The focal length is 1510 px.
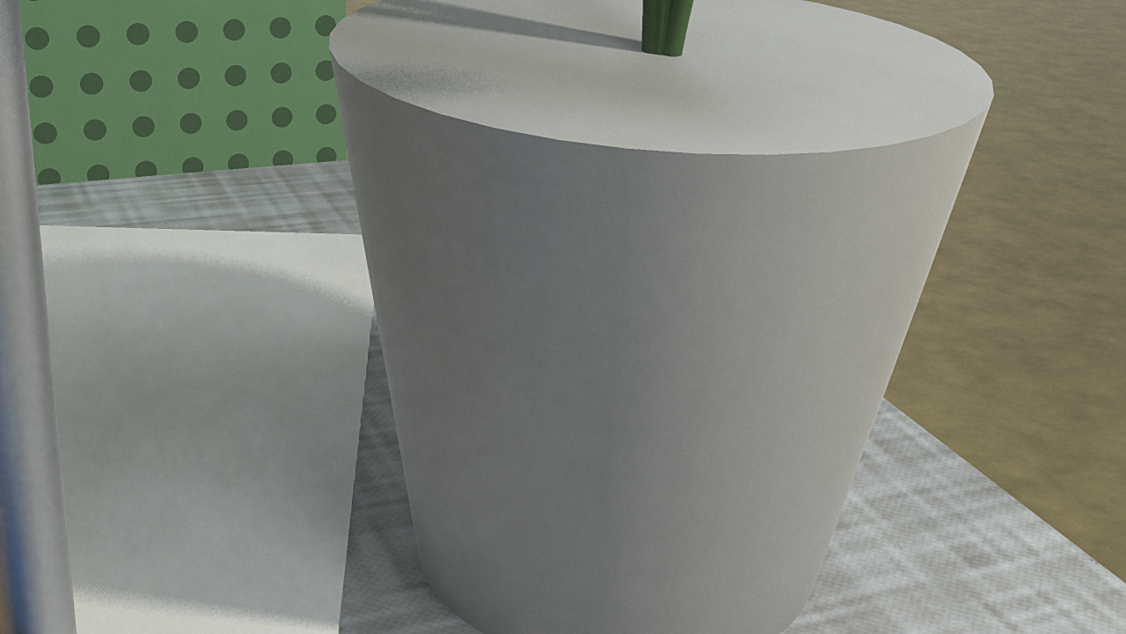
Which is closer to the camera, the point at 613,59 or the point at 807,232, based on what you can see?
the point at 807,232

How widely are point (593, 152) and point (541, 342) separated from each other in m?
0.035

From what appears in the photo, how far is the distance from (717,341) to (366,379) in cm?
15.6

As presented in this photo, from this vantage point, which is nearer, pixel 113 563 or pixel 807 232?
pixel 807 232

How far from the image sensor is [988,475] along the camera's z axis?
205.2 centimetres

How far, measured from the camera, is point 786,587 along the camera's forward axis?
0.902 feet

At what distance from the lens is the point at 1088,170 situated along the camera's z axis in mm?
3314

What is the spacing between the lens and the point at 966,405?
2.238m

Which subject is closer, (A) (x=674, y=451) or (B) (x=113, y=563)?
(A) (x=674, y=451)

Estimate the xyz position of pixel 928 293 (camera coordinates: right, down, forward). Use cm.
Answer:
(63.6, -4.1, 262.1)

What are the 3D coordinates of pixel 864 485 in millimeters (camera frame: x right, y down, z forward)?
(67, 38, 337)

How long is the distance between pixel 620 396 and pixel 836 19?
10.1cm

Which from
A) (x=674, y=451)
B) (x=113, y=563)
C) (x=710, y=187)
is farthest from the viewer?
(x=113, y=563)

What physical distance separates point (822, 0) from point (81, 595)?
467.8cm

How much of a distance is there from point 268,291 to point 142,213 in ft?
0.247

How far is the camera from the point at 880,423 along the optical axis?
1.195 feet

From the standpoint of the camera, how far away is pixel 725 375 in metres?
0.236

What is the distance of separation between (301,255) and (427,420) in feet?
0.597

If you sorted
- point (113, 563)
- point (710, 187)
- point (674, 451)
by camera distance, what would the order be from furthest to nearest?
point (113, 563), point (674, 451), point (710, 187)

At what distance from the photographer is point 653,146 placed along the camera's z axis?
21.4 cm

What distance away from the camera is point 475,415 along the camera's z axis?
251 mm

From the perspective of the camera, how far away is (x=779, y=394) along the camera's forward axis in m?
0.242

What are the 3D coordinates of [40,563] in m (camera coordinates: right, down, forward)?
(-0.076, 0.036, 0.219)
